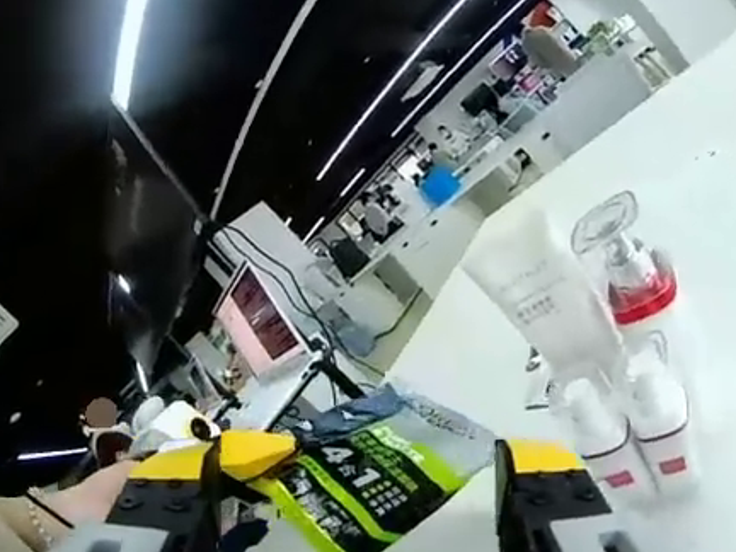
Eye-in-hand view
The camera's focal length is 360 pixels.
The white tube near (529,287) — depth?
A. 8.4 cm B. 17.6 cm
B.
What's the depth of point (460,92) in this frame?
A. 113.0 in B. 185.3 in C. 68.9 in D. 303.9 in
B.
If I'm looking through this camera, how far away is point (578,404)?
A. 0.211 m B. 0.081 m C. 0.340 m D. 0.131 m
D.
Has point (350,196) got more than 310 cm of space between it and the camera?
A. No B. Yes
B.
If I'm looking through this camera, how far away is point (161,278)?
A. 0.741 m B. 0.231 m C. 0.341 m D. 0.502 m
A.
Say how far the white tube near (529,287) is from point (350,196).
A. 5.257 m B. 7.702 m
A.
